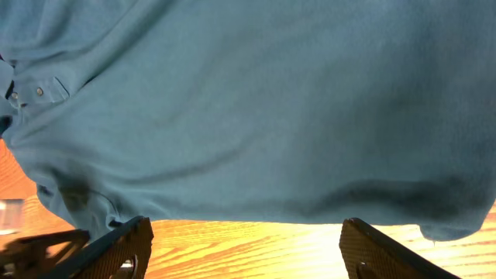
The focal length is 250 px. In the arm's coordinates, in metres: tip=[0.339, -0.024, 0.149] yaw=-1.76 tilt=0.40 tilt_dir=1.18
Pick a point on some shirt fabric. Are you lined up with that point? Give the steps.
Shirt fabric: at (293, 111)
Where the gripper would land: (312, 123)
Gap right in the image: about -0.018 m
Gap up in the image: about 0.009 m
Image right, in the arm's axes = (cos(yaw), sin(yaw)) = (cos(-1.76), sin(-1.76)) = (-0.188, -0.982)
Image up, in the arm's axes = (-sin(yaw), cos(yaw)) = (0.982, -0.188)
Move = gap right * image right + gap up * image up = -0.018 * (-0.188, -0.982) + 0.009 * (0.982, -0.188) = (0.012, 0.016) m
Target = tip + move = (0.339, -0.024) + (0.012, 0.016) = (0.351, -0.008) m
Length of the move = sqrt(0.012^2 + 0.016^2) = 0.02000 m
Lined up (within 0.02 m)? 0.02000 >= 0.02, so no
